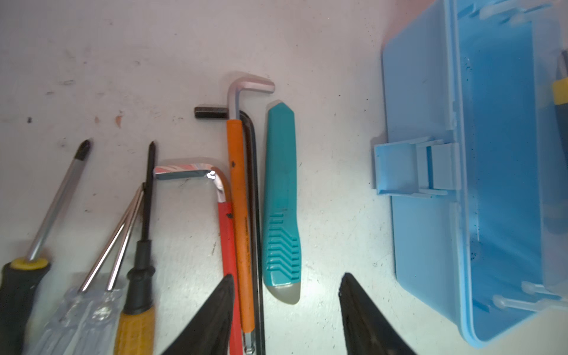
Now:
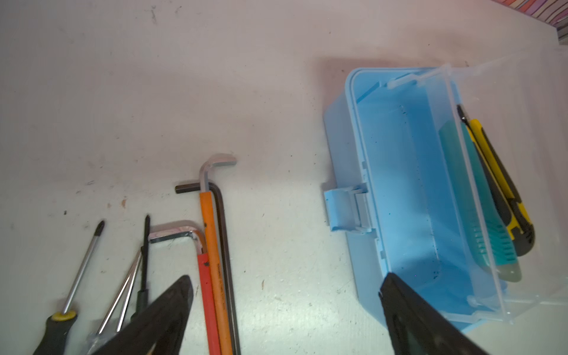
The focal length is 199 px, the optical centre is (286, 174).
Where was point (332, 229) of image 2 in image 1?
[379, 192]
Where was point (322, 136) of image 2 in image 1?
[377, 78]
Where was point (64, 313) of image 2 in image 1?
[30, 260]
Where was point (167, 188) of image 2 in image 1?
[181, 110]
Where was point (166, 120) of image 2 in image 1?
[183, 13]
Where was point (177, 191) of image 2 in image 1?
[197, 114]
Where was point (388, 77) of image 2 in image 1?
[485, 1]
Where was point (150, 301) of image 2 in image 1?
[153, 255]
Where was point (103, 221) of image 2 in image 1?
[88, 141]
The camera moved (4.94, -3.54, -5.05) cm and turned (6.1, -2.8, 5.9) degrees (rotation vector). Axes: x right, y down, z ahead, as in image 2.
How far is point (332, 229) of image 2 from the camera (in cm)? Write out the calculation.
Same point in image 1: (379, 192)
Lens distortion: small
With the camera's turn undone = (379, 192) rotated by (-6.1, 2.8, -5.9) degrees = (395, 204)
Disparity in x = 395 - 332 = 63 px
Pixels from centre = 395 - 286 = 109 px
Depth = (focal length * move right - pixels from centre * move ahead) / disparity = (199 * 4.94 - 109 * (-5.05)) / 63 = (983.06 - (-550.45)) / 63 = 1533.51 / 63 = 24.3 cm
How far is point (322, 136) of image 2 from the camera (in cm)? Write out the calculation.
Same point in image 1: (377, 78)
Lens distortion: small, but non-square pixels can throw off triangulation
Estimated depth ≈ 26.6 cm
